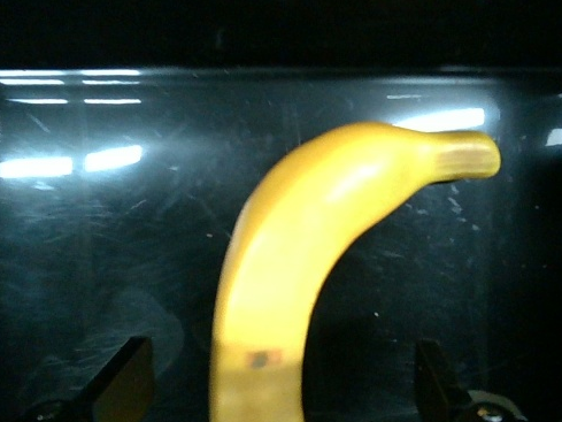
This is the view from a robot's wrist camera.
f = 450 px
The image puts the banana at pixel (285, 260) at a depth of 145 millimetres.
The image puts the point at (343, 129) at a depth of 155 millimetres.
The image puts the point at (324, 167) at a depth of 147 millimetres.
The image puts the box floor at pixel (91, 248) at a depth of 187 millimetres.
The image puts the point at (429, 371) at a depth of 130 millimetres.
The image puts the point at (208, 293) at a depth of 187 millimetres.
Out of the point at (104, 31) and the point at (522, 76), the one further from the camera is the point at (522, 76).
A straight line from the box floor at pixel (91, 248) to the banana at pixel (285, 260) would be 89 millimetres long.
